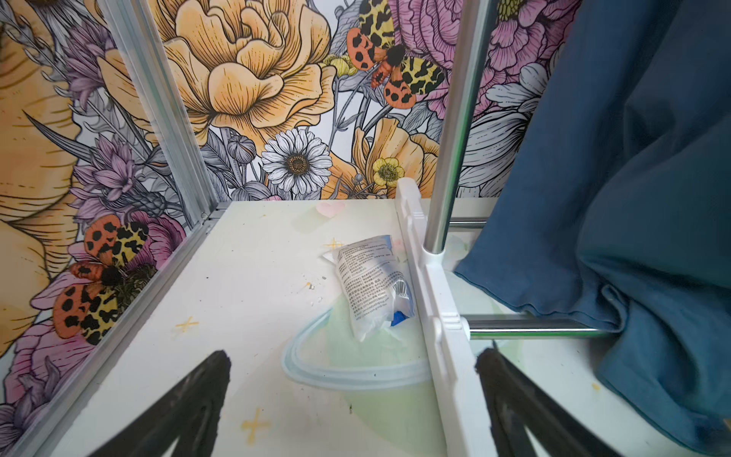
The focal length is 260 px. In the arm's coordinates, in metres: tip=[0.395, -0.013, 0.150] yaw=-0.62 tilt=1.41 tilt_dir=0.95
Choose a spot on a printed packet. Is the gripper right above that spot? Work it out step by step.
Printed packet: at (371, 285)
Going straight down, the gripper lands: below the image
Offset right in the image ≈ 0.014 m
Offset up in the image ≈ 0.139 m
Image right, in the arm's axes = (cos(yaw), sin(yaw)) = (cos(-0.62), sin(-0.62)) = (0.814, -0.581)
Image up, in the arm's axes = (-sin(yaw), cos(yaw)) = (0.581, 0.814)
Move = offset right × image right + offset up × image up = 0.014 × (0.814, -0.581) + 0.139 × (0.581, 0.814) = (0.092, 0.105) m
Goal = tip + move = (0.395, -0.013) + (0.092, 0.105) = (0.487, 0.092) m
Distance to move = √(0.092² + 0.105²) = 0.140 m
Lined up (within 0.02 m)? 0.140 ≥ 0.02, so no
